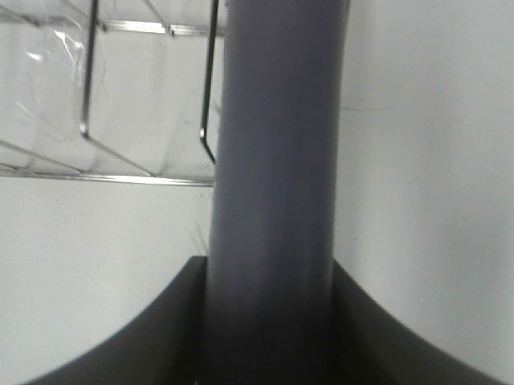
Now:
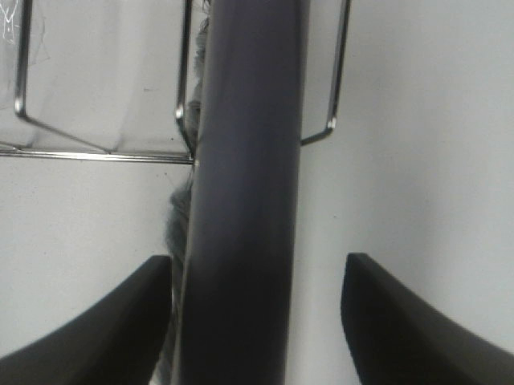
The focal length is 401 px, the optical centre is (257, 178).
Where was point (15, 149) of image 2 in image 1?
[78, 173]
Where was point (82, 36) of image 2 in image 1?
[135, 78]
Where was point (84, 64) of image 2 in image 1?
[136, 102]
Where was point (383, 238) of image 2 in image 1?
[407, 260]
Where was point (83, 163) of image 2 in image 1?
[133, 185]
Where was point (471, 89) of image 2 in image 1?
[493, 117]
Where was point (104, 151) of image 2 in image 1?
[150, 175]
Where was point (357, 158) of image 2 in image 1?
[379, 183]
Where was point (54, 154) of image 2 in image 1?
[109, 177]
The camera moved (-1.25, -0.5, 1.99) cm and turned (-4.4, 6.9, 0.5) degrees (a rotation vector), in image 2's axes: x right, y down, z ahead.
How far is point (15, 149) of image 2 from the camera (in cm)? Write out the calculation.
Same point in image 1: (78, 173)
Lens distortion: small
With the camera's turn undone = (78, 173) rotated by (4.4, -6.9, -0.5) degrees = (15, 143)
Disparity in y = 143 − 149 = -6 px, too small to triangulate
Depth by eye ≈ 19.5 cm
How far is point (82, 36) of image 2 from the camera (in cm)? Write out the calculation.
Same point in image 1: (135, 78)
Lens distortion: small
With the camera's turn undone = (135, 78) rotated by (4.4, -6.9, -0.5) degrees = (75, 40)
Disparity in x = 75 − 82 = -7 px, too small to triangulate
Depth by eye ≈ 19.7 cm
